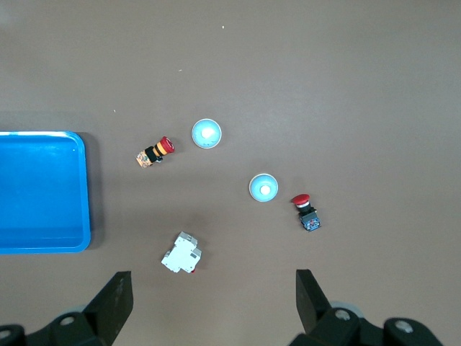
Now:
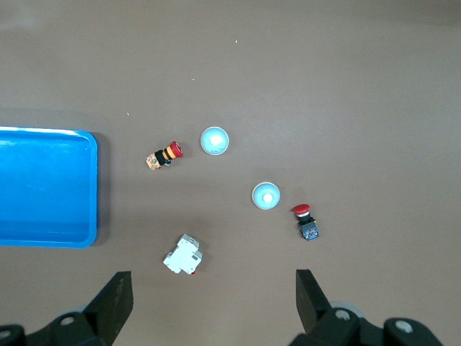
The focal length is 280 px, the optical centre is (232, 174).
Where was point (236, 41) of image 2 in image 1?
[223, 26]
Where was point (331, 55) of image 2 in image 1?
[324, 36]
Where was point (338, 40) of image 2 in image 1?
[331, 18]
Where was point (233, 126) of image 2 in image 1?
[225, 117]
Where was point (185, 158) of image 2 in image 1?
[177, 153]
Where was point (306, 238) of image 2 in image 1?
[307, 229]
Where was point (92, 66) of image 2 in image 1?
[73, 62]
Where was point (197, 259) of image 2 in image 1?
[196, 256]
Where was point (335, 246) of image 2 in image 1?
[338, 236]
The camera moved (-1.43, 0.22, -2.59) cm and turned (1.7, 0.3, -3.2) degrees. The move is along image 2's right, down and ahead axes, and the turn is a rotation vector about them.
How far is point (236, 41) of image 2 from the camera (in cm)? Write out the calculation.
In image 1: (223, 26)
Lens distortion: small
Without the rotation = (223, 26) rotated by (-1.7, -0.3, 3.2) degrees = (230, 36)
Shift in x = 230 - 236 = -6 px, too small to triangulate
Estimated depth ~ 62.2 cm
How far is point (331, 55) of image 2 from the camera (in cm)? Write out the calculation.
In image 1: (324, 36)
Lens distortion: small
Without the rotation = (324, 36) rotated by (-1.7, -0.3, 3.2) degrees = (328, 52)
Shift in x = 328 - 331 = -3 px, too small to triangulate
Estimated depth ~ 62.8 cm
